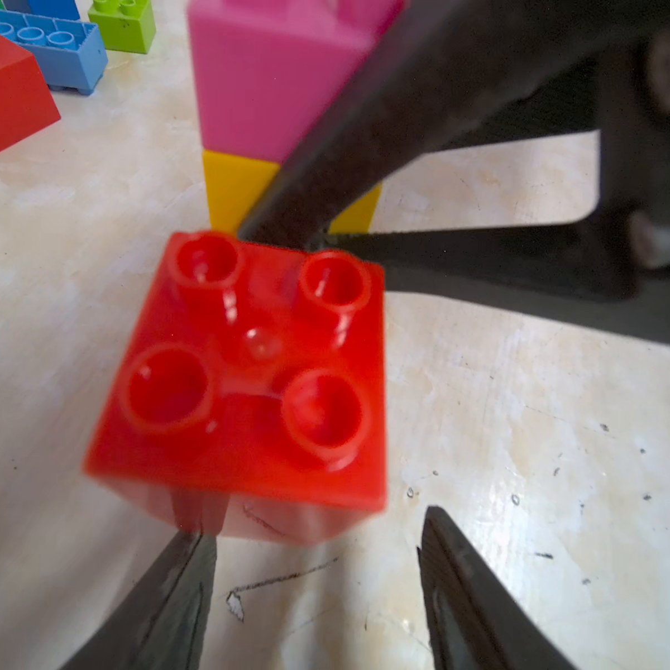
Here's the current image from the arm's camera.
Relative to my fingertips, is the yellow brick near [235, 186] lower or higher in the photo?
higher
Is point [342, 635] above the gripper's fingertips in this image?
no
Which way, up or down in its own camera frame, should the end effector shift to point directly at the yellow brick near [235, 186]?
up
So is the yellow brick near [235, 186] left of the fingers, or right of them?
left
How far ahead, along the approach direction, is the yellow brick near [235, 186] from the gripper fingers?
about 6 mm
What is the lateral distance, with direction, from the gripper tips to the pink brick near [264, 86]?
left: 7 mm
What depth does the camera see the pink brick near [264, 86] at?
about 52 mm
